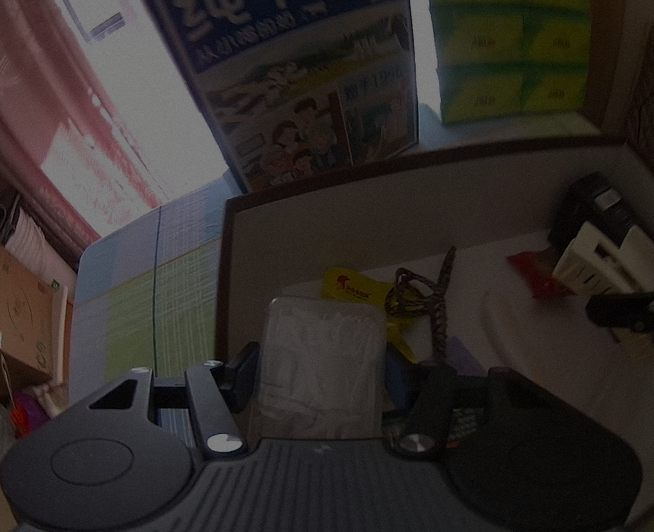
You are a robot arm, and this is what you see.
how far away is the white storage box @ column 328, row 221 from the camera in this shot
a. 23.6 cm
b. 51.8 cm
a
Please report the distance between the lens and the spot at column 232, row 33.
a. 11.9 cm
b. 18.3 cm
b
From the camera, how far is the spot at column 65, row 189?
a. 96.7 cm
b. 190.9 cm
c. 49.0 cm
a
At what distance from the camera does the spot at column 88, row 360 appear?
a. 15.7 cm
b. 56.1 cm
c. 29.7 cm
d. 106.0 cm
c
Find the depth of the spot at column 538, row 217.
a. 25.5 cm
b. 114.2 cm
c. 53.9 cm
a
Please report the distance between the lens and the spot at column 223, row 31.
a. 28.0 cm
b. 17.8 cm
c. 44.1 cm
b
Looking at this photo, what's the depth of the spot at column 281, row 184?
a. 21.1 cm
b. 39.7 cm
a
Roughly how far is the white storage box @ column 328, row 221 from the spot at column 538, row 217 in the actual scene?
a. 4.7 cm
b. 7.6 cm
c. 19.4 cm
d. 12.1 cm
c
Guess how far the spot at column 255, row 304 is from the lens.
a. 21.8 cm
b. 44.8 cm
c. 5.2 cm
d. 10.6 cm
a
